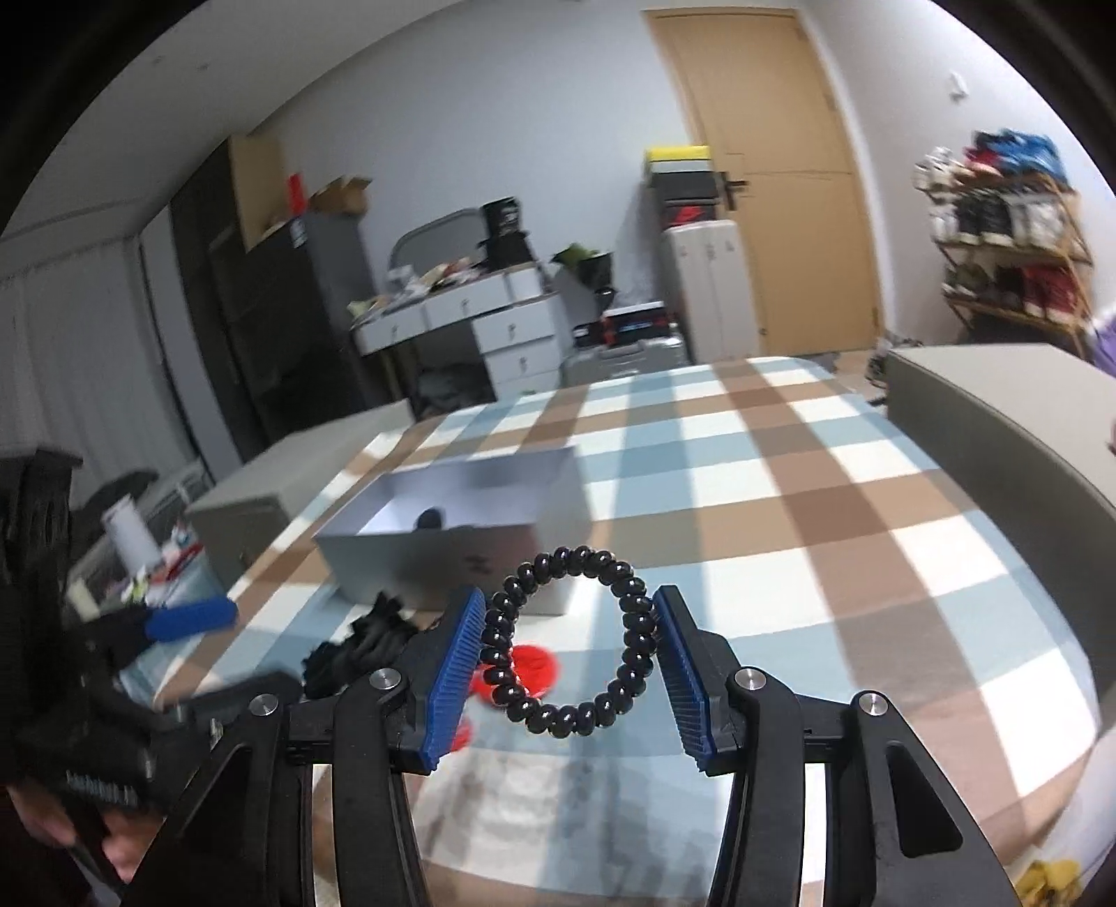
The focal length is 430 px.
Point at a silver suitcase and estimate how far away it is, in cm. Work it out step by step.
Pixel: (656, 354)
Endpoints: (562, 370), (686, 349)
Size in pixels = √((686 − 562)² + (370 − 349)²) = 126 px
Physical size ≈ 46.1 cm
Distance from the camera = focal length × physical size ÷ size in pixels = 430 × 46.1 ÷ 126 = 157.3 cm
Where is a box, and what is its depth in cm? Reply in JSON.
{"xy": [513, 508], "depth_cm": 33.2}
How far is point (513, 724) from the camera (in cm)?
18.1
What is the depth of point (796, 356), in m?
2.044
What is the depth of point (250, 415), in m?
2.181
